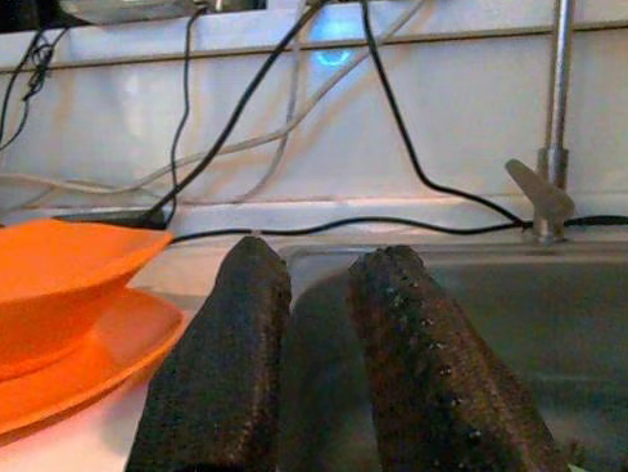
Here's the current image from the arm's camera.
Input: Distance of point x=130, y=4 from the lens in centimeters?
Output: roughly 48.1 centimetres
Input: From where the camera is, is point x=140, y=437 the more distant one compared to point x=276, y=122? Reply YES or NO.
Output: NO
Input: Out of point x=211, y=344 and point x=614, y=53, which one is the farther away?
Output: point x=614, y=53
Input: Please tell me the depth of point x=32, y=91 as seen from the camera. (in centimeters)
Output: roughly 49.0 centimetres
